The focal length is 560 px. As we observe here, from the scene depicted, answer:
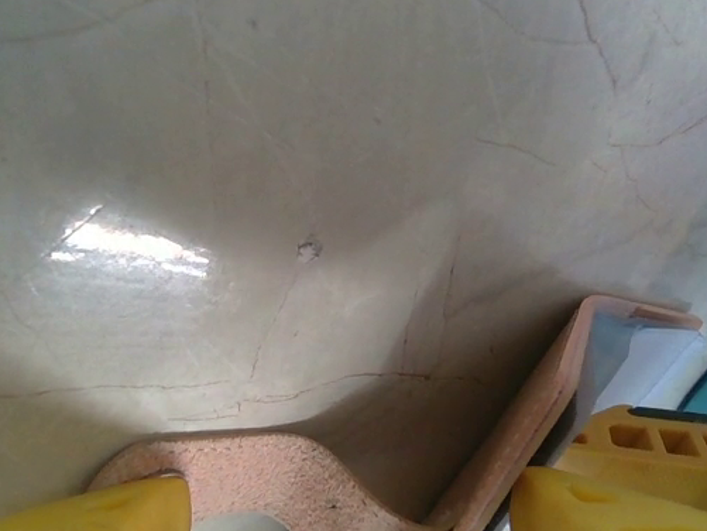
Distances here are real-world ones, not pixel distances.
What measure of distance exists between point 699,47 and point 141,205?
10.5 cm

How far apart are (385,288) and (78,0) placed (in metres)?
0.063

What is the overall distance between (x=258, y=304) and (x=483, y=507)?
0.227 ft

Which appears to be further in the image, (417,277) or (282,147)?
(417,277)

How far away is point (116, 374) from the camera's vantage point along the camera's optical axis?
74 millimetres

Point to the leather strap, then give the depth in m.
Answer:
(298, 492), 0.107 m

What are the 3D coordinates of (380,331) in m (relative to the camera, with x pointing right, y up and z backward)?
(0.005, -0.012, -0.102)

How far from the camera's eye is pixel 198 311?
0.249 ft

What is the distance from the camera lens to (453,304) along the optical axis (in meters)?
0.111

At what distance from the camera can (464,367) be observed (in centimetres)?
12.9

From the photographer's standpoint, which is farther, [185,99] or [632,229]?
[632,229]

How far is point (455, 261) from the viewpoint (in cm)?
10.3

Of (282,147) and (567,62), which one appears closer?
(282,147)

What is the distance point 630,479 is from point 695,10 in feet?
0.354

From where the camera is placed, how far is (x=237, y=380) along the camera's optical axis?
0.290ft

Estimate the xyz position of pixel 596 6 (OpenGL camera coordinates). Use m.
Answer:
(0.037, 0.039, -0.085)

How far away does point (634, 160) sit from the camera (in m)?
0.118

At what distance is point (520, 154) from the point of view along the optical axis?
0.314 feet
